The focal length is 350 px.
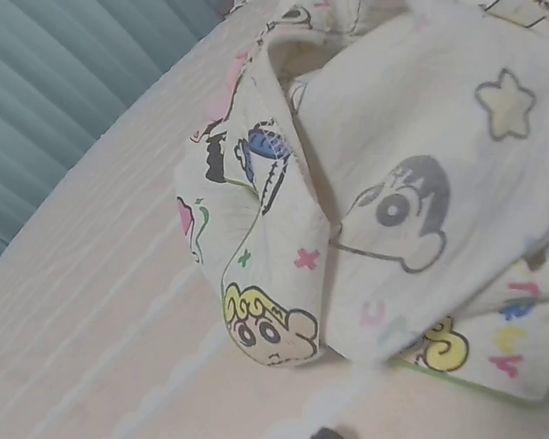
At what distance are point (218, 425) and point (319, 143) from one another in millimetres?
136

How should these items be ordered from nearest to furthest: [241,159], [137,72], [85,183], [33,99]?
1. [241,159]
2. [85,183]
3. [33,99]
4. [137,72]

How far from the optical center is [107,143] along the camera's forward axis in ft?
2.796

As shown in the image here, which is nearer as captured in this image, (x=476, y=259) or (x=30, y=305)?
(x=476, y=259)

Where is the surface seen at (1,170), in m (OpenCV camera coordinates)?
(-1.074, -0.273, 1.184)

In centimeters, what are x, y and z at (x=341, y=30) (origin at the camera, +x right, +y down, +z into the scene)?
(3.1, -8.6, 15.7)

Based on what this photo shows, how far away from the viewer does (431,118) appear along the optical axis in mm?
109

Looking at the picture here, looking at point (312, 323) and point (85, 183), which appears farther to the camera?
point (85, 183)

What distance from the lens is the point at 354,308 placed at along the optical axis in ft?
0.384

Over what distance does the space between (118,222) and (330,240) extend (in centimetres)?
35.2

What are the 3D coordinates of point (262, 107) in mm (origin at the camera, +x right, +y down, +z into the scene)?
(-4, -42, 134)

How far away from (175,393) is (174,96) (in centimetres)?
64.7

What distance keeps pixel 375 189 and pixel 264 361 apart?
78mm

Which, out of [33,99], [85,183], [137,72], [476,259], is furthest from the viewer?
[137,72]

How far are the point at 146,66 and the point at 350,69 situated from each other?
1459 mm

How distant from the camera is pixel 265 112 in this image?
0.434 feet

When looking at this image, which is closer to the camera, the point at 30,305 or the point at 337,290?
the point at 337,290

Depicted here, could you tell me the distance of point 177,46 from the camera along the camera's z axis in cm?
139.4

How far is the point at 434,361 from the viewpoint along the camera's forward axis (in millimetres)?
122

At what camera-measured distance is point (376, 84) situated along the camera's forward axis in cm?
11.8

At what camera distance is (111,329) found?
0.845 feet

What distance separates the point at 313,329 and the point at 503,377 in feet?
0.239

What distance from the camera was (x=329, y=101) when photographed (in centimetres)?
12.7
